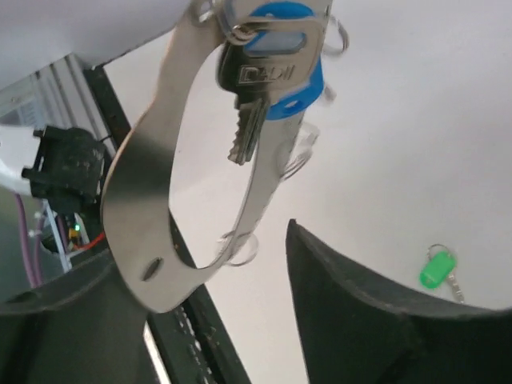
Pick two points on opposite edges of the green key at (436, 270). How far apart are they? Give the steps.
True size ≈ 4.6 cm
Edges: (425, 285), (449, 254)
Size in pixels = √((449 − 425)² + (285 − 254)²) = 39 px
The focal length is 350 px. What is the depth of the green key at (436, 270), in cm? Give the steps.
Depth = focal length × true size ÷ size in pixels = 350 × 4.6 ÷ 39 = 41.3 cm
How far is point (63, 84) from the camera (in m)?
0.602
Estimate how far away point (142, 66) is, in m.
0.590
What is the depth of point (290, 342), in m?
0.395
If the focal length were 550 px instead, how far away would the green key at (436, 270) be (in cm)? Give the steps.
Depth = focal length × true size ÷ size in pixels = 550 × 4.6 ÷ 39 = 64.9 cm
